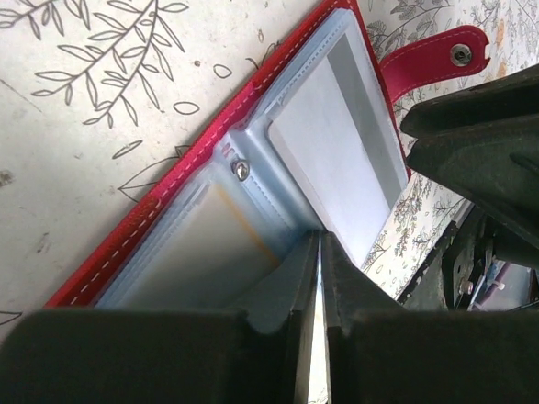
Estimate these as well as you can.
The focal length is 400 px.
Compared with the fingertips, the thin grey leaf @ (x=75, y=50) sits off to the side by 4.9 cm left.
